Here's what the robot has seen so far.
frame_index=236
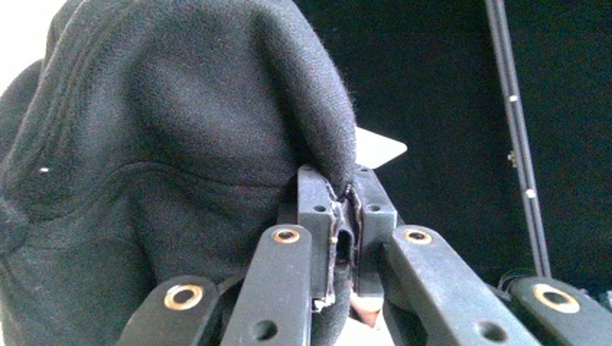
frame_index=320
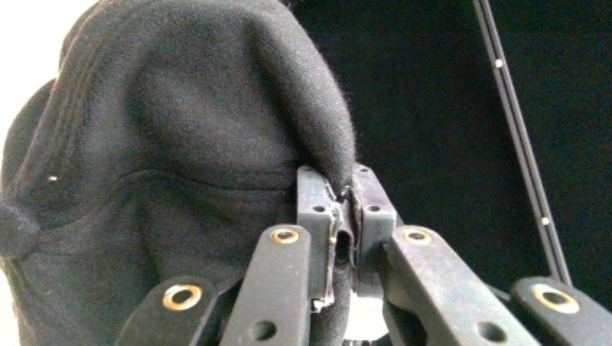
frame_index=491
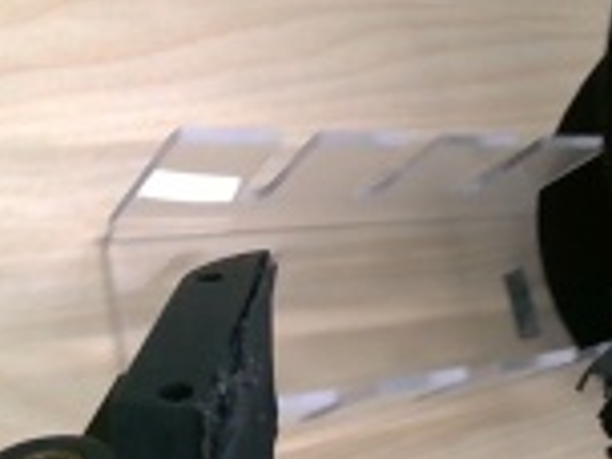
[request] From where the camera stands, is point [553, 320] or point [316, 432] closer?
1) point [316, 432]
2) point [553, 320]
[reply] 1)
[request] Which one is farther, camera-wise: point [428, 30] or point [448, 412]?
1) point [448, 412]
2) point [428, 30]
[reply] 2)
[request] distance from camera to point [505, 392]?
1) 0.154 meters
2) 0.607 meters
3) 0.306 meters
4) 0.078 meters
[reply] 3)
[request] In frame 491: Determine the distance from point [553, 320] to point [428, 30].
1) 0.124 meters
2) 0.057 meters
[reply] 1)
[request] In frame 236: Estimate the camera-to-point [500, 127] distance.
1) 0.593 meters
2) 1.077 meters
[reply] 2)
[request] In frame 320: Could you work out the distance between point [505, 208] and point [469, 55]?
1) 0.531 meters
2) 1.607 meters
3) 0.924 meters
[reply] 1)
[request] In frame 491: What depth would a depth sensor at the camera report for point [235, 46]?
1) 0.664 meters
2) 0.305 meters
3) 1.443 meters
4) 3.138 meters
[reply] 2)
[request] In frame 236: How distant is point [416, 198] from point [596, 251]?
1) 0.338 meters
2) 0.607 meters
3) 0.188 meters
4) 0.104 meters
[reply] 2)
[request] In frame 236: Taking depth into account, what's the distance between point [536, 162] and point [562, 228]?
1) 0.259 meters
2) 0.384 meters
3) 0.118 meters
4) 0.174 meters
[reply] 1)
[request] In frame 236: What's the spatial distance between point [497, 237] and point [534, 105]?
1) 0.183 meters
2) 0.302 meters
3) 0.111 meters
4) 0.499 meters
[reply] 4)
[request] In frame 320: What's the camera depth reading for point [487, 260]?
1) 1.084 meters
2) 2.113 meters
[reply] 1)
